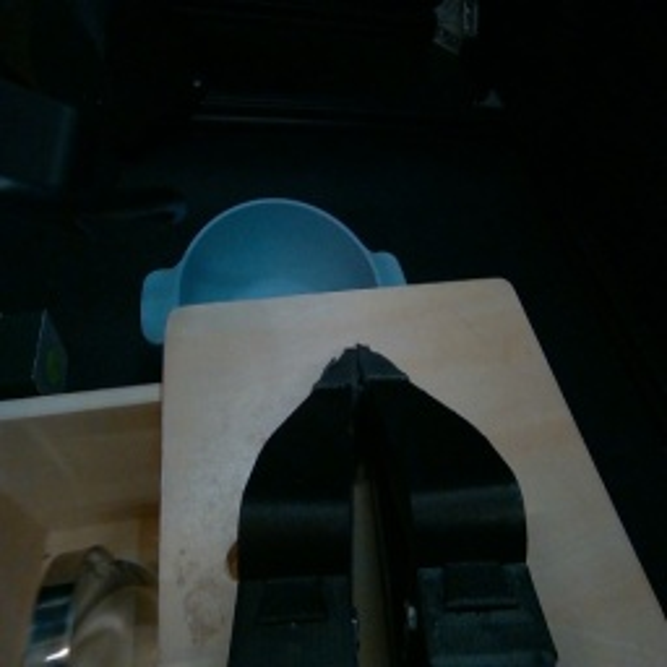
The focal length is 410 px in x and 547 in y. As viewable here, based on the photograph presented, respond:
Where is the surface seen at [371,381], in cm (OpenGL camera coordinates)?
(1.1, -1.0, -11.7)

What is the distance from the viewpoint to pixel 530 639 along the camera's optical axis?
0.063 meters

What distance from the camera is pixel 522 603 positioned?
6.7cm

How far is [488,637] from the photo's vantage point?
64 mm

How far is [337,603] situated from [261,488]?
2.0 cm

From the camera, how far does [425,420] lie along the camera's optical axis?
0.311 ft

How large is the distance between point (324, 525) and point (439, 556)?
0.81 inches

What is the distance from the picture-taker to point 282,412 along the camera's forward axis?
0.419ft

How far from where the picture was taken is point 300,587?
0.070 m

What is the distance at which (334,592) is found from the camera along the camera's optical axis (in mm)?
70

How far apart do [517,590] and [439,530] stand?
0.048 ft

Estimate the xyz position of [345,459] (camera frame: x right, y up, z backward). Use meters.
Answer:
(0.002, -0.019, -0.084)

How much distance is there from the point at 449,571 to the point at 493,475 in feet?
0.050

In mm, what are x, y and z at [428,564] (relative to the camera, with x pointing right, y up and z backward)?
(17, -30, -71)

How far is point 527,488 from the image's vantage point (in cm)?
12.7

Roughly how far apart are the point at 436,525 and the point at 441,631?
0.041 ft

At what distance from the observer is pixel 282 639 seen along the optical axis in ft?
0.213
